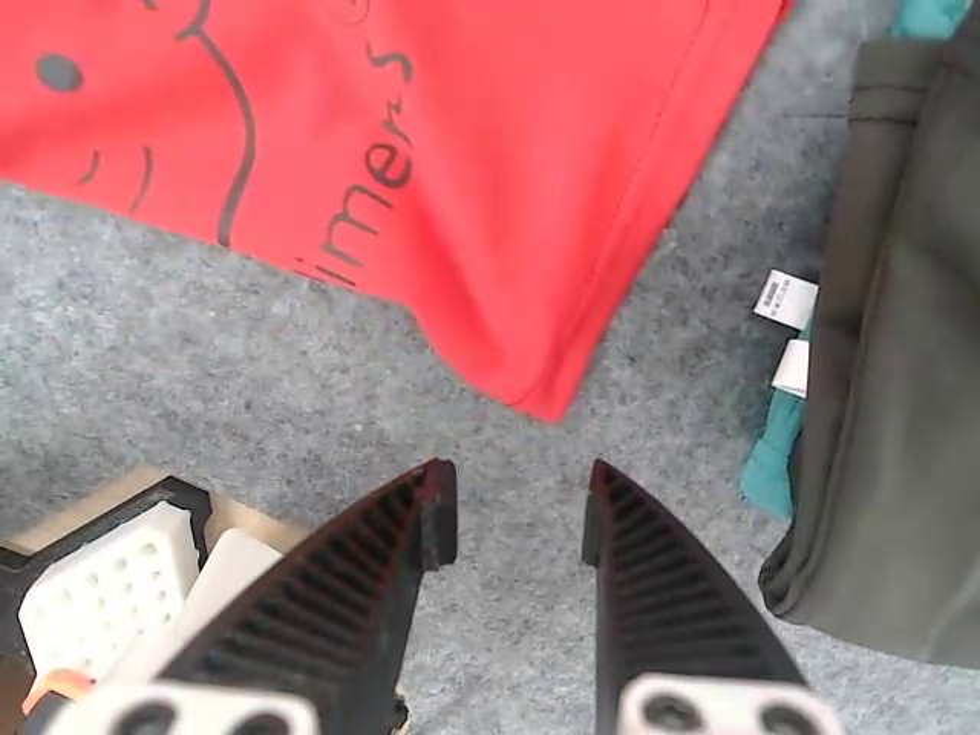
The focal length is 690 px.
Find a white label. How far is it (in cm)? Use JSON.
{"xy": [787, 299], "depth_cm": 19.9}
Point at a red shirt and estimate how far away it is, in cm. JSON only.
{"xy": [478, 164], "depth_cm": 18.5}
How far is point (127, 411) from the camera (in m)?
0.209
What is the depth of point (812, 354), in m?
0.177
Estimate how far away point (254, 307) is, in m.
0.200
